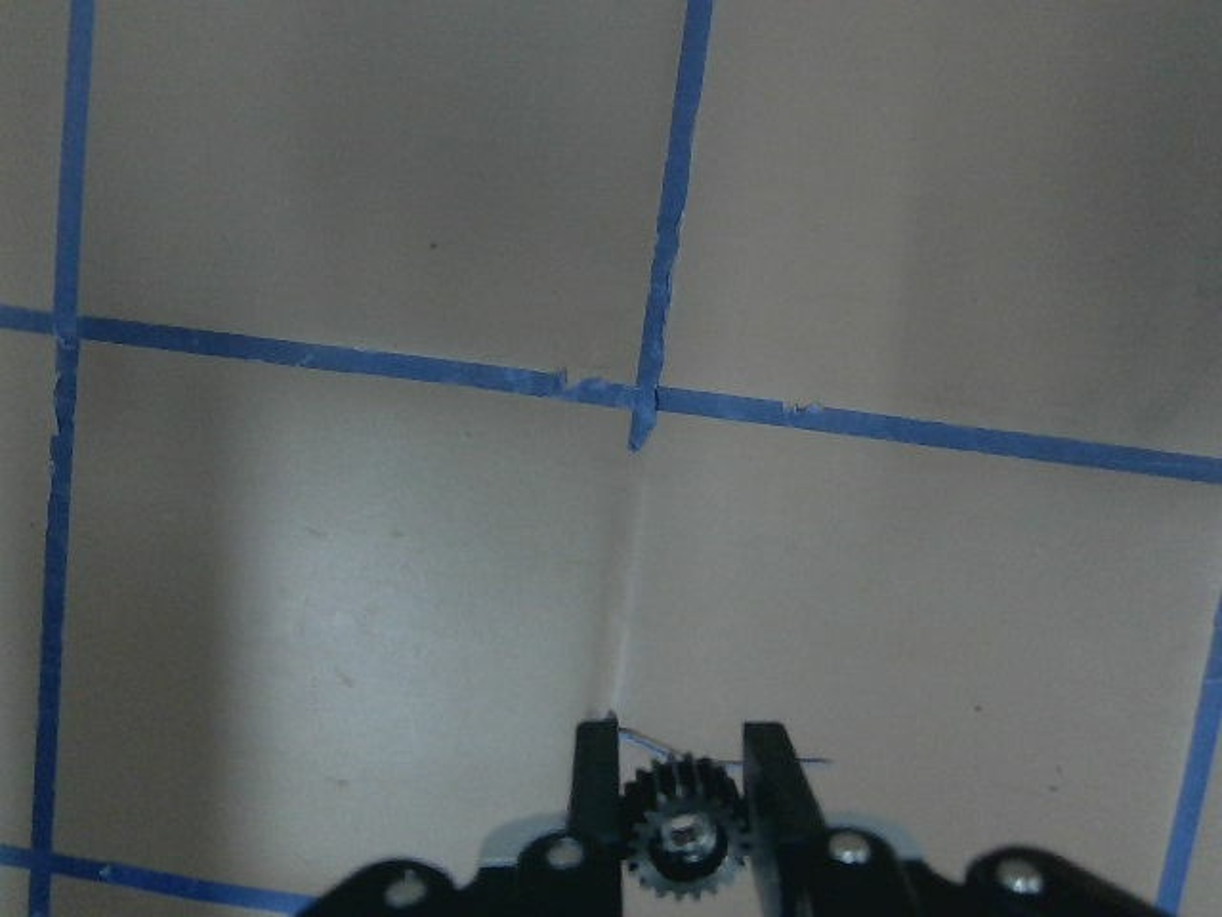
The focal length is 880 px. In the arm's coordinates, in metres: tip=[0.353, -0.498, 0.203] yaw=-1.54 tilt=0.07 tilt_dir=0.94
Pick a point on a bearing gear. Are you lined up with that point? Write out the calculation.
Bearing gear: at (674, 837)
Going straight down, the gripper lands at: (681, 784)
Error right in the image ≈ -0.001 m
Error up in the image ≈ -0.006 m
Image right, in the arm's axes = (cos(yaw), sin(yaw)) = (cos(-1.54), sin(-1.54)) = (0.031, -1.000)
Image up, in the arm's axes = (-sin(yaw), cos(yaw)) = (1.000, 0.031)
Move = error right × image right + error up × image up = -0.001 × (0.031, -1.000) + (-0.006) × (1.000, 0.031) = (-0.006, 0.001) m
Target = tip + move = (0.353, -0.498) + (-0.006, 0.001) = (0.347, -0.497) m
Length of the move = √((-0.006)² + 0.001²) = 0.006 m
Lined up (within 0.02 m)? 0.006 < 0.02, so yes
